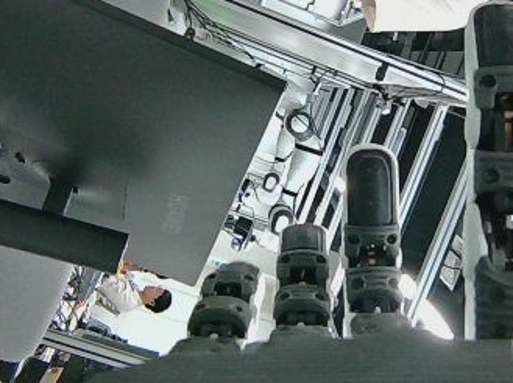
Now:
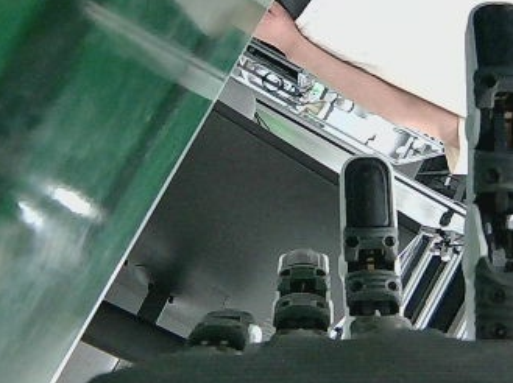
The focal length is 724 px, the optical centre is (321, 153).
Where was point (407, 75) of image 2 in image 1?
out of view
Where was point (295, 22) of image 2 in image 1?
out of view
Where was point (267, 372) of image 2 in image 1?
on the gripper
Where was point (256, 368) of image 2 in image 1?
on the gripper
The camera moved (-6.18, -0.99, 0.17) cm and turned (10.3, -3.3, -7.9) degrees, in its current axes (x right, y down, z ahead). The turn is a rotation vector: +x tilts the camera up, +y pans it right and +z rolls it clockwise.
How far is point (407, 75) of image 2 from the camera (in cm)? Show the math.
In image 1: out of view, so can't triangulate
Depth by eye ≈ 132.8 cm
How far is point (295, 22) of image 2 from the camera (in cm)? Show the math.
In image 1: out of view, so can't triangulate
Depth by eye ≈ 131.0 cm
